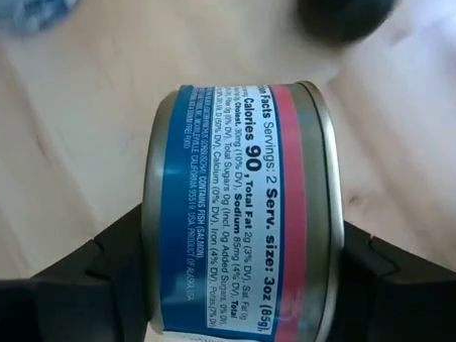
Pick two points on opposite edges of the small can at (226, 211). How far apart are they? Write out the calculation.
Actual span ≈ 4.4 cm
Edge pixels: (142, 211), (341, 211)
Span in pixels = 341 - 142 = 199 px
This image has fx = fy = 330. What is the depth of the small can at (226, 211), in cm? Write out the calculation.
Distance from the camera = focal length · actual span / span in pixels = 330 · 4.4 / 199 = 7.3 cm
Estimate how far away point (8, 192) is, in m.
0.191
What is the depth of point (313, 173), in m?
0.073
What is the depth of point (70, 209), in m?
0.192
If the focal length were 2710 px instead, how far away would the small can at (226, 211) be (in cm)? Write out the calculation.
Distance from the camera = focal length · actual span / span in pixels = 2710 · 4.4 / 199 = 59.9 cm
